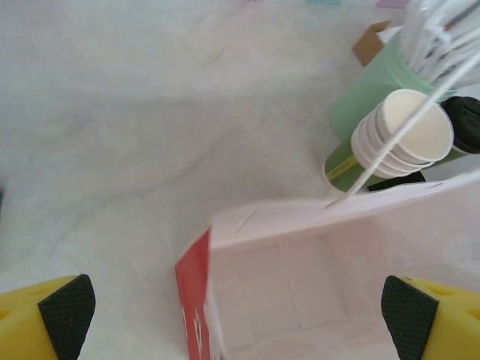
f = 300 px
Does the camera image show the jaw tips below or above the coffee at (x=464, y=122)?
The jaw tips appear below the coffee at (x=464, y=122) in the camera image.
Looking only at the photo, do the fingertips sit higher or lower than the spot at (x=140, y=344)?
The fingertips are higher in the photo.
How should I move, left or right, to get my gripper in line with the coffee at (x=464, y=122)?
For alignment with the coffee at (x=464, y=122), the direction of travel is right.
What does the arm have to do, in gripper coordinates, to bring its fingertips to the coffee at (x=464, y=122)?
Using the gripper's own axes, the move from the fingertips to the coffee at (x=464, y=122) is 12.0 inches right, 1.1 inches down and 12.3 inches forward.
